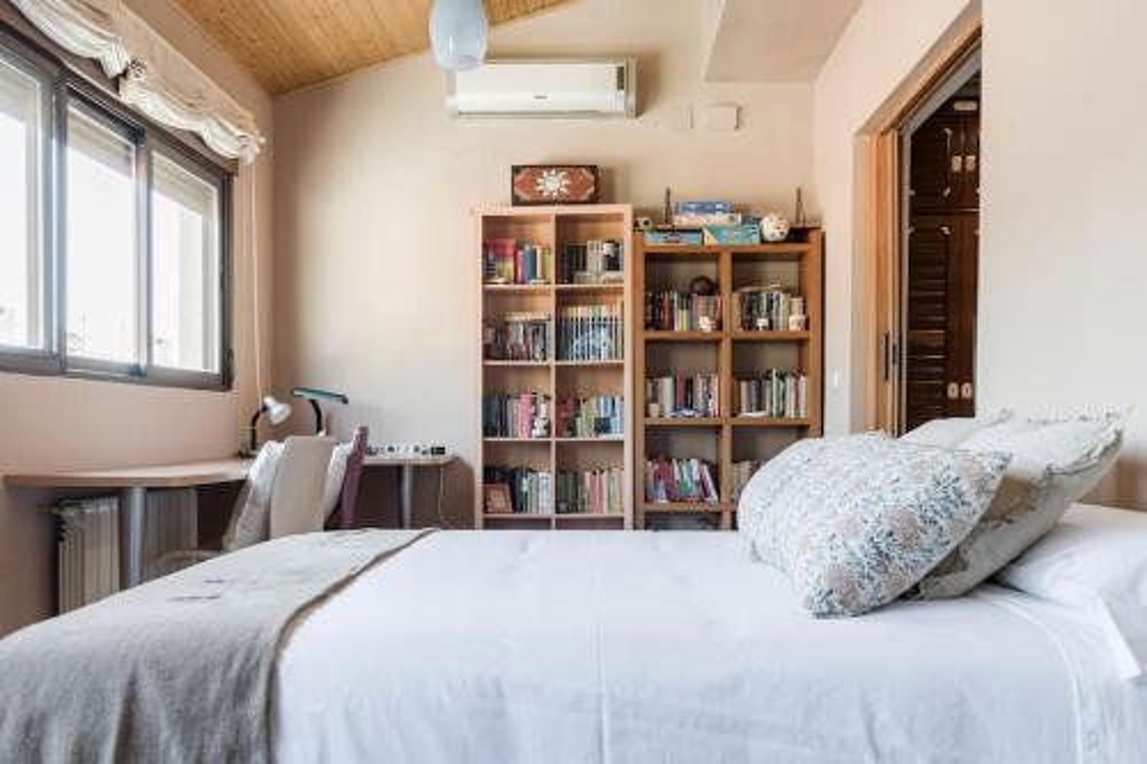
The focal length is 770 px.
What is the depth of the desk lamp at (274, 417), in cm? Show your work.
Opposite edges: (291, 407), (247, 452)
Physical span ≈ 32.9 cm
Span in the image = √((291 - 247)² + (452 - 407)²) = 63 px
Distance = focal length × physical span / span in the image = 770 × 32.9 / 63 = 402.1 cm
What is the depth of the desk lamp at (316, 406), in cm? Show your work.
Opposite edges: (293, 395), (347, 395)
Physical span ≈ 27.7 cm
Span in the image = 347 - 293 = 54 px
Distance = focal length × physical span / span in the image = 770 × 27.7 / 54 = 395.0 cm
